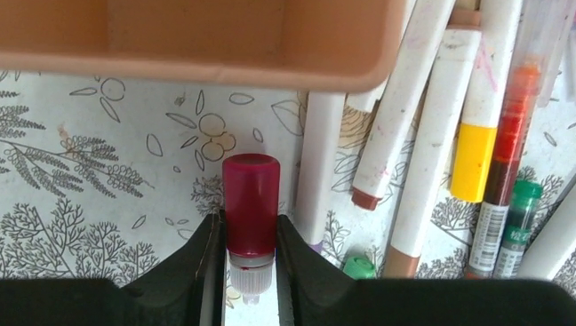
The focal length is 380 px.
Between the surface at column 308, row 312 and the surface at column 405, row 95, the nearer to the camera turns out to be the surface at column 308, row 312.
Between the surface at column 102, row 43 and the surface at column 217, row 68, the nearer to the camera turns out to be the surface at column 217, row 68.
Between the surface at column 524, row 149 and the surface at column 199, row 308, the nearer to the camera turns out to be the surface at column 199, row 308.
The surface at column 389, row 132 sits 14 centimetres from the camera.
